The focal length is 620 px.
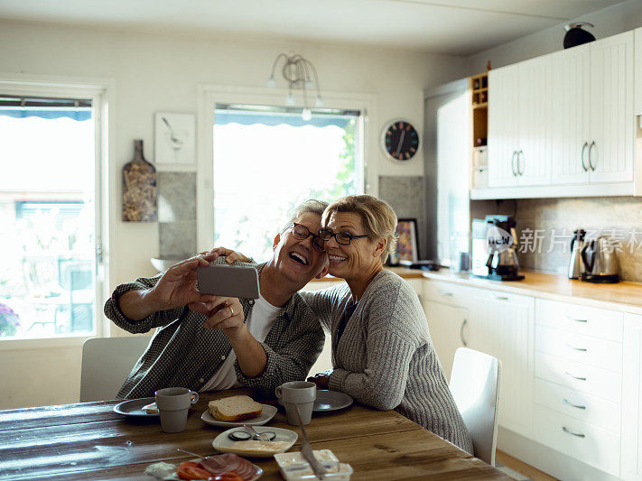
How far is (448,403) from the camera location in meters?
1.81

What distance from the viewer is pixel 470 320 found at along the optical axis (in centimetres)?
388

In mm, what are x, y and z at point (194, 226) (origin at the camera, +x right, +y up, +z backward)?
(-911, 98, -4471)

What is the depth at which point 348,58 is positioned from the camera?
4.82m

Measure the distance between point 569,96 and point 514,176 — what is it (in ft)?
2.14

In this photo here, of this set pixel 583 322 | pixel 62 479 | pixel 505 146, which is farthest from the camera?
pixel 505 146

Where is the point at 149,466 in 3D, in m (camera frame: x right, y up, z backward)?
(-0.35, -0.46, -1.25)

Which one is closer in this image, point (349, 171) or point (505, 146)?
point (505, 146)

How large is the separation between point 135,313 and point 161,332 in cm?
17

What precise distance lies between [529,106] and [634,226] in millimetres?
962

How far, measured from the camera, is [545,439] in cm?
330

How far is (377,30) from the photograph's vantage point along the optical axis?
14.3 feet

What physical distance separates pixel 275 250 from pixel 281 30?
2710mm

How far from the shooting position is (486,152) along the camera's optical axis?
431 centimetres

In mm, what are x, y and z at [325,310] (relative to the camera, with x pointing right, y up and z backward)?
(16, -248, -2180)

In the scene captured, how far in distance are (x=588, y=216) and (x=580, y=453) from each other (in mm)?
1551

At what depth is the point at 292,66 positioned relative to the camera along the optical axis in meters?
4.66

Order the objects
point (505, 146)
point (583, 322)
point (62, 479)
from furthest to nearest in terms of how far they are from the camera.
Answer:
point (505, 146) > point (583, 322) > point (62, 479)

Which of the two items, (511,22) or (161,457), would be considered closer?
(161,457)

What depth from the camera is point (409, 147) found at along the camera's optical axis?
4995mm

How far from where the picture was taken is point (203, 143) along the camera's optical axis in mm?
4494

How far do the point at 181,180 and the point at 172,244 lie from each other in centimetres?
46

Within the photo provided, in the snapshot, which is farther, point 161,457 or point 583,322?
point 583,322
